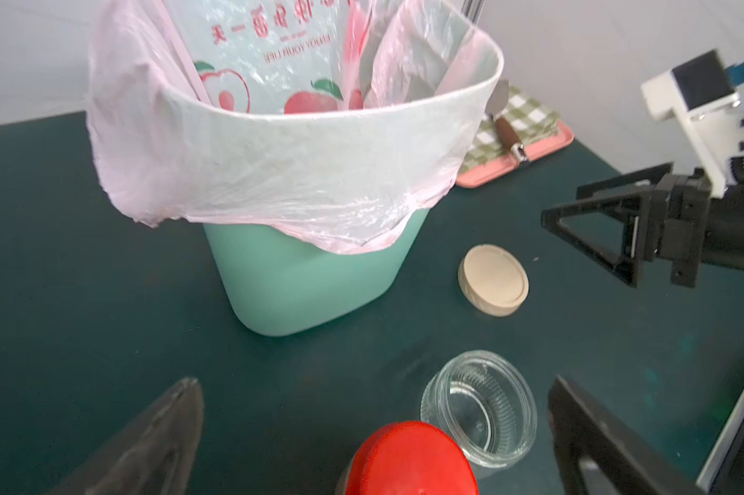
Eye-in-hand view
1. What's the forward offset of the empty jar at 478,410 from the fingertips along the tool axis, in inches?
approx. 6 inches
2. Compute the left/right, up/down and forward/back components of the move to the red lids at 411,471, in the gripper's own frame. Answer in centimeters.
right 2 centimeters, then down 11 centimeters, then forward 4 centimeters
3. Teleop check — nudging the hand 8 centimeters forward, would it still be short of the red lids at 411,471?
no
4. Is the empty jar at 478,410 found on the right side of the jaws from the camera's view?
yes
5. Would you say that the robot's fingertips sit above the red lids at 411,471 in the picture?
yes
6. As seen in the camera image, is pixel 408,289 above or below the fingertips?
above
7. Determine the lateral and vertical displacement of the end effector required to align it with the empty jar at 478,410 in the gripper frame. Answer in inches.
right 4 inches, then down 9 inches
